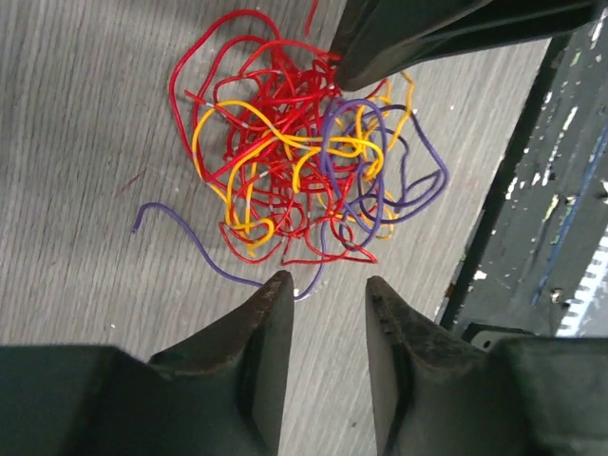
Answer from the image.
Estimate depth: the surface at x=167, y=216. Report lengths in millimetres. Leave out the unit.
181
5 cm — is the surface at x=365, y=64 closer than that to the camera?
No.
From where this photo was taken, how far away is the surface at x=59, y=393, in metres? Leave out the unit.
0.034
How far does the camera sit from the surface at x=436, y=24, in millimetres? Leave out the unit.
93
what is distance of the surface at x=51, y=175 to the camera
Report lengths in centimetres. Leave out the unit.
16.2
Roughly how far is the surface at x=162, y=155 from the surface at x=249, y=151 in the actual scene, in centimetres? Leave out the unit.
3.6
